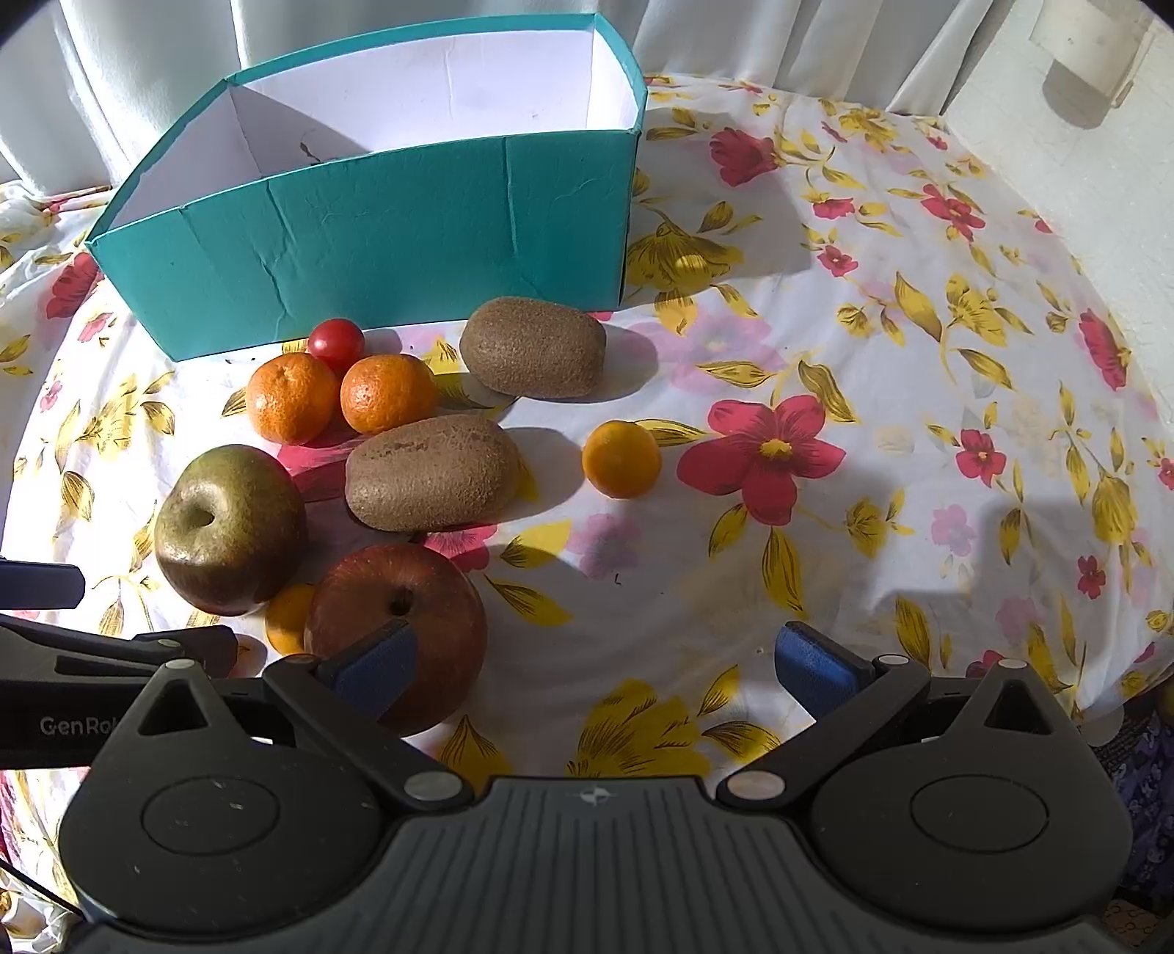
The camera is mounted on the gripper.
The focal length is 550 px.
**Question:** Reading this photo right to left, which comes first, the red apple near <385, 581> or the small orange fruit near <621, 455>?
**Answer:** the small orange fruit

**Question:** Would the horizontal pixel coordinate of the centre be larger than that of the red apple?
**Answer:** yes

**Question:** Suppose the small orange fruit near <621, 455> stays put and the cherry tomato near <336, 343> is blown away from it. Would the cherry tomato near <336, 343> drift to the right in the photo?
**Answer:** no

